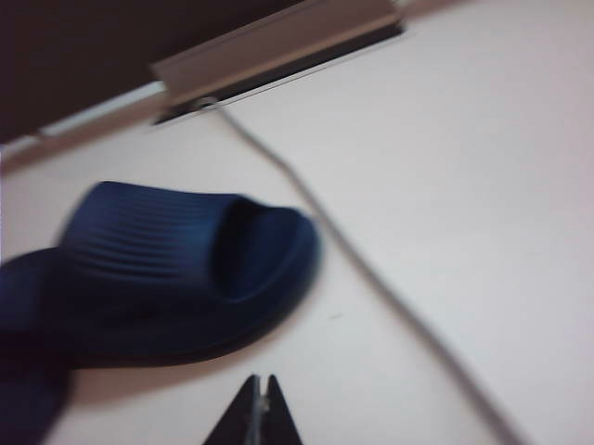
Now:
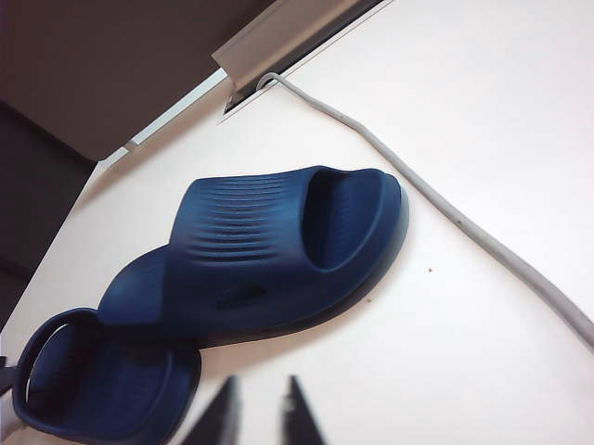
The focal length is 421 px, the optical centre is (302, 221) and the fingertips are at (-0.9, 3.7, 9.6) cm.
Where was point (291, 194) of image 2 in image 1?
[205, 216]
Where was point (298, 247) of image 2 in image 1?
[203, 272]
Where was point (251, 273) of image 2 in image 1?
[146, 290]
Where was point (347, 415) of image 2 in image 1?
out of view
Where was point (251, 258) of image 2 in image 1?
[149, 275]
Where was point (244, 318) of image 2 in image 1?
[132, 340]
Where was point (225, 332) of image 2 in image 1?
[109, 352]
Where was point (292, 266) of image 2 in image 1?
[193, 290]
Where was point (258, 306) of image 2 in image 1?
[150, 328]
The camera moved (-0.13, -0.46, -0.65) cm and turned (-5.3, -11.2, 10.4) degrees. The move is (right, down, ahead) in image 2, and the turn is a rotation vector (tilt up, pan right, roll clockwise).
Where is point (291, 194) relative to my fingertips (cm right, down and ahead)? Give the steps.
Match in image 1: (205, 216)
Lens distortion: small
Corrected for the turn = (205, 216) rotated by (5.3, 11.2, -10.4) degrees = (286, 188)
Parallax in y = 188 - 194 = -6 px, too small to triangulate
Estimated depth: about 28.8 cm
Right of the camera = (x - centre x) * depth / focal length = (291 - 302) * 28.8 / 421 = -0.8 cm
Down from the camera = (y - centre y) * depth / focal length = (194 - 221) * 28.8 / 421 = -1.8 cm
From the fingertips = (right, down, depth) - fingertips = (-0.8, -1.8, 28.8) - (-0.9, 3.7, 9.6) = (0.1, -5.5, 19.2) cm
Between the fingers? no
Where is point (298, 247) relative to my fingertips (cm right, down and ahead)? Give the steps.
Match in image 1: (203, 272)
Lens distortion: small
Corrected for the turn = (203, 272) rotated by (5.3, 11.2, -10.4) degrees = (294, 241)
Parallax in y = 241 - 247 = -6 px, too small to triangulate
Estimated depth: about 25.8 cm
Right of the camera = (x - centre x) * depth / focal length = (298 - 302) * 25.8 / 421 = -0.2 cm
Down from the camera = (y - centre y) * depth / focal length = (247 - 221) * 25.8 / 421 = 1.6 cm
From the fingertips = (right, down, depth) - fingertips = (-0.2, 1.6, 25.8) - (-0.9, 3.7, 9.6) = (0.7, -2.1, 16.2) cm
Between the fingers? no
